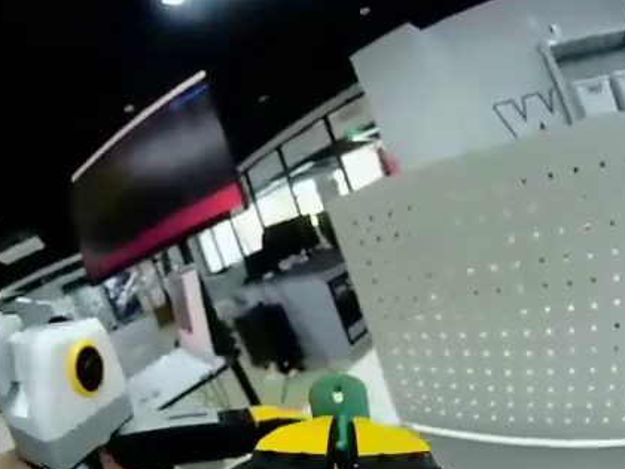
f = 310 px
Query: What is the depth value of point [292, 459]?
Result: 0.07 m
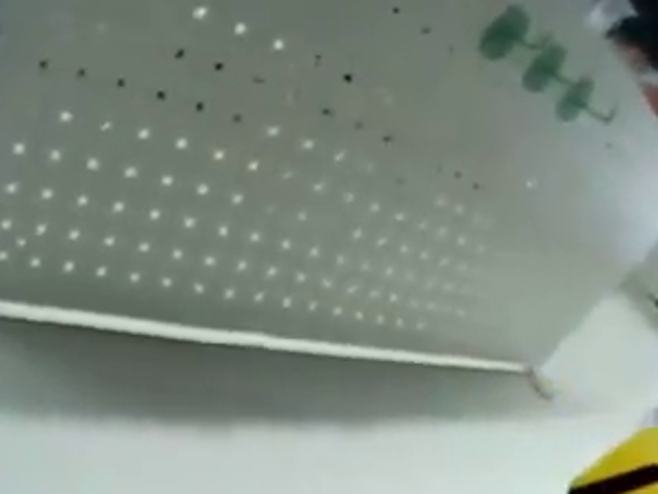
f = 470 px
Query: What is the depth value of point [654, 171]?
Result: 0.44 m
